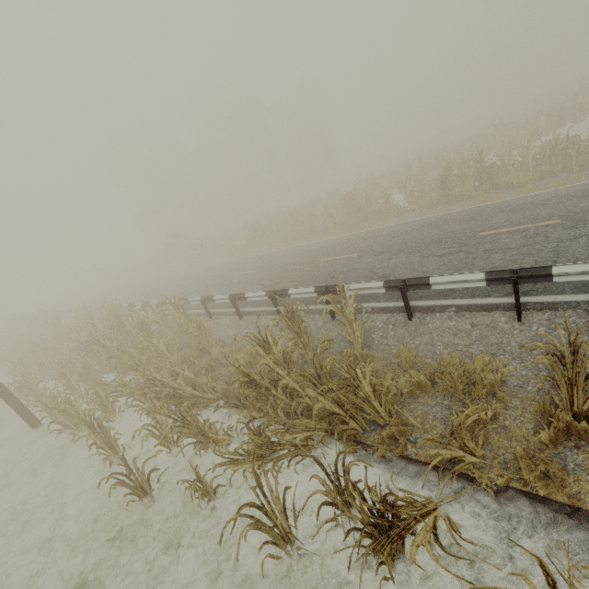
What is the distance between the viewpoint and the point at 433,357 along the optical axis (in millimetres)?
5391

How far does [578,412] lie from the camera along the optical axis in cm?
338

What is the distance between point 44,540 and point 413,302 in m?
9.44

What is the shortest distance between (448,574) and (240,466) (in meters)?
2.87

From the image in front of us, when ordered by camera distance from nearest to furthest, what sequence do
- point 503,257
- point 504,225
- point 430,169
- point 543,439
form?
point 543,439, point 503,257, point 504,225, point 430,169

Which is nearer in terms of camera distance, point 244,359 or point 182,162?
point 244,359

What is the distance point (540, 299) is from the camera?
5.43 m

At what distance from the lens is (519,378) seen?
4.34 metres

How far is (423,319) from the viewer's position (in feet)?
21.3

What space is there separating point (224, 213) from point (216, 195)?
2955 millimetres

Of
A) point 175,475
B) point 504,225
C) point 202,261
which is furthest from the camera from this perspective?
point 202,261

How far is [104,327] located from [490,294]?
14431mm

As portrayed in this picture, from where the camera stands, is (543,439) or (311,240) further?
(311,240)

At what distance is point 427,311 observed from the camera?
21.7ft

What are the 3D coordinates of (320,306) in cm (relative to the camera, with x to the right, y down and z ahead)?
(78, 37, 876)

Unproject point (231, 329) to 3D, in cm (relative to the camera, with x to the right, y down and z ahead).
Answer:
(-221, 121, 1031)

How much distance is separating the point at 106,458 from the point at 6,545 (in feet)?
9.12

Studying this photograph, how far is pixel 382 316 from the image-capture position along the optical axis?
7223 millimetres

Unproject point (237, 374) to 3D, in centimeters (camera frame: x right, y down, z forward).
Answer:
(-142, 200, 740)

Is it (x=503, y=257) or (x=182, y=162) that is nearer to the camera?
(x=503, y=257)
